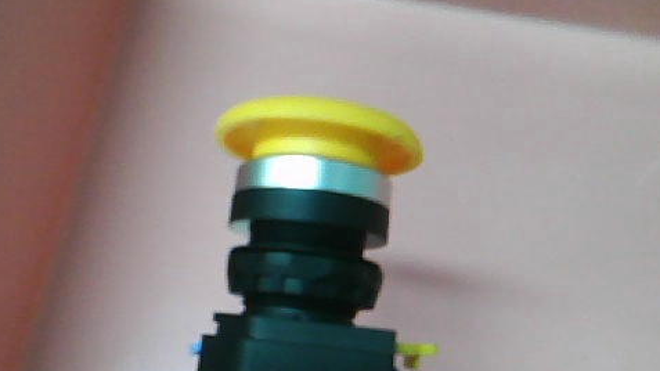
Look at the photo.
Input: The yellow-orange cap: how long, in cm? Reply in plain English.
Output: Around 3.3 cm, longest side.
